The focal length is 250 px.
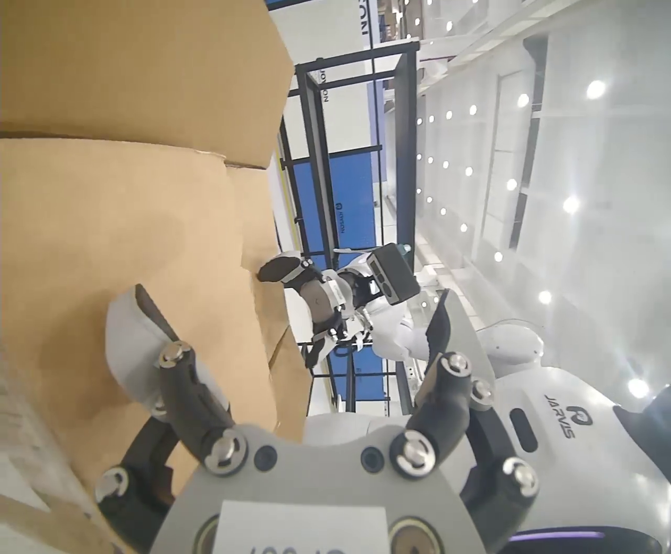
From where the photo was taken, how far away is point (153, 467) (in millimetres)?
73

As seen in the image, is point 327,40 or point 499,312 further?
point 499,312

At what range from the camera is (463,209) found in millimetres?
5273

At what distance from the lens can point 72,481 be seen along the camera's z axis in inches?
3.29

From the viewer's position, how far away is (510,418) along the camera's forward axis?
1.258 ft

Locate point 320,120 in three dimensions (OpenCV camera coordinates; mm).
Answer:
(-3, -665, 1022)

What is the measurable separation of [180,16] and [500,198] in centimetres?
561.5

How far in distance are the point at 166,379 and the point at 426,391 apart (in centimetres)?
8.0

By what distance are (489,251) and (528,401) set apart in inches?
210.47

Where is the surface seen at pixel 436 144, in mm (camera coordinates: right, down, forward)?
(2421, -2869, 5134)

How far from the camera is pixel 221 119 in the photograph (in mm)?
179

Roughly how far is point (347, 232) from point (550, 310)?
150.31 inches

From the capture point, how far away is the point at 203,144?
0.567 ft

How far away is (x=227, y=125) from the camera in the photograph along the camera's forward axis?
0.189 m

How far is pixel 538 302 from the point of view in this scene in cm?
419.7

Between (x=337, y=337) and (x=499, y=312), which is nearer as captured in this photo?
(x=337, y=337)

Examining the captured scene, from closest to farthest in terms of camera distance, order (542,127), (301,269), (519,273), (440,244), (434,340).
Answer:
(434,340)
(301,269)
(542,127)
(519,273)
(440,244)

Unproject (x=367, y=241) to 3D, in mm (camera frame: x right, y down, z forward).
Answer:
(597, -510, 3198)

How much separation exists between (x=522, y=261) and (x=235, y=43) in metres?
5.582

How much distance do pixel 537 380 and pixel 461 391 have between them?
1.585ft

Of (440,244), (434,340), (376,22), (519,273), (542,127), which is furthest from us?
(440,244)

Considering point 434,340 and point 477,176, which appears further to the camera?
point 477,176

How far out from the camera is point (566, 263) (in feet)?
12.453
